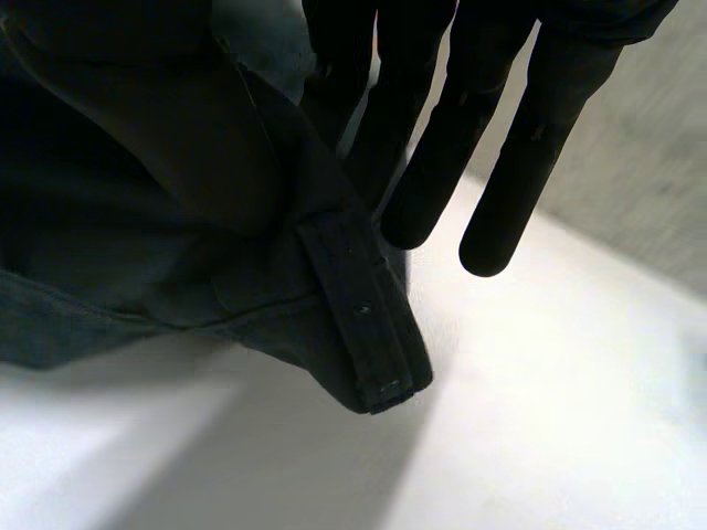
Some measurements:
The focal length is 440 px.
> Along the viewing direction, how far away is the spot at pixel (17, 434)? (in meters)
Approx. 0.170 meters
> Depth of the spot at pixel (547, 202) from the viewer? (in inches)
Approx. 25.3 inches
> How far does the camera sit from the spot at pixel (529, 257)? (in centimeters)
Approx. 47.2 centimeters
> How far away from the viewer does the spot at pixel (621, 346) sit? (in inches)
Approx. 14.7 inches
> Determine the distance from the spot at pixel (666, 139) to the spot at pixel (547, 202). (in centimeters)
Approx. 16.1 centimeters
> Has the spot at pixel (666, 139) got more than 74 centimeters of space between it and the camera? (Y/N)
N
